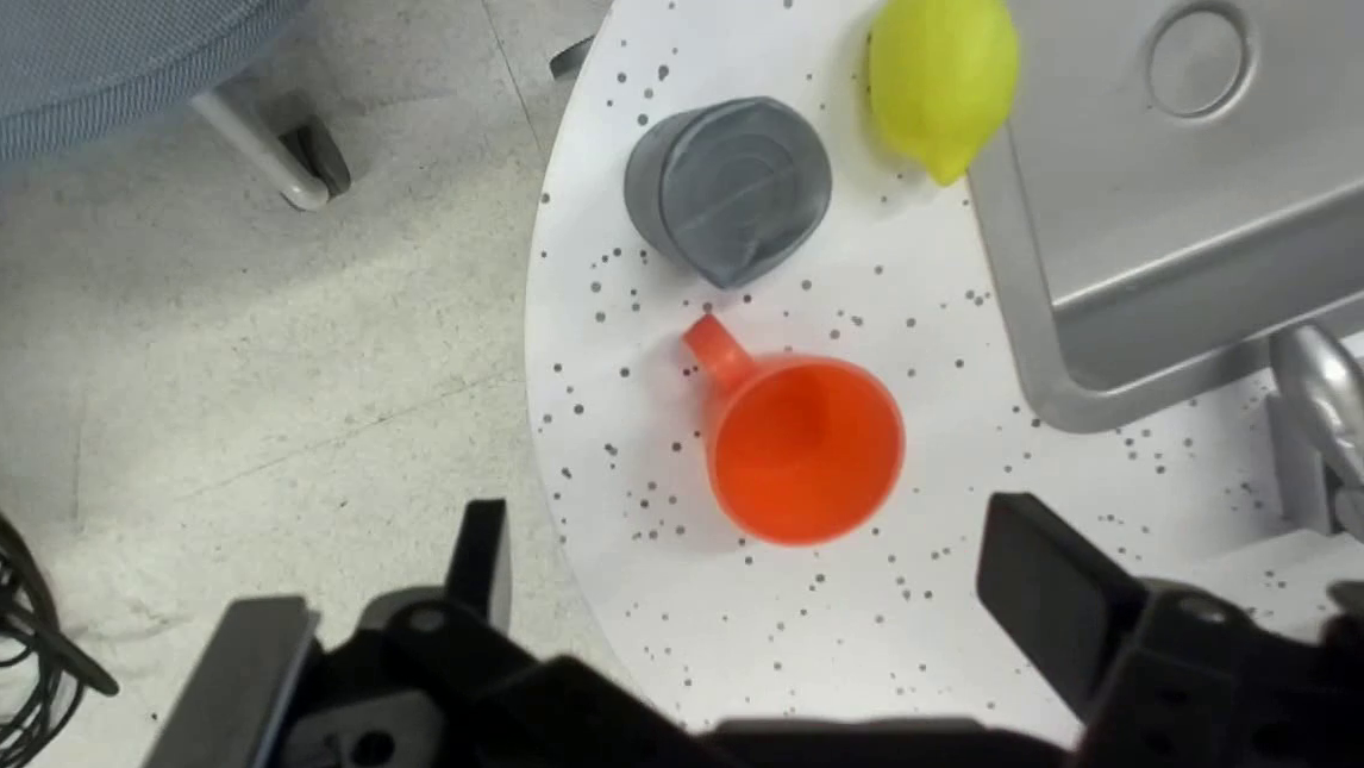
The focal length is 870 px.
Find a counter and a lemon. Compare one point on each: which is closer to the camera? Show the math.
Counter: pixel (852, 632), depth ≈ 31.4 cm
Lemon: pixel (942, 76), depth ≈ 22.7 cm
Depths: 22.7 < 31.4
Answer: lemon
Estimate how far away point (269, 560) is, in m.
0.885
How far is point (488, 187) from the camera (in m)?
0.782
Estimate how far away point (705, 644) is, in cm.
31.1
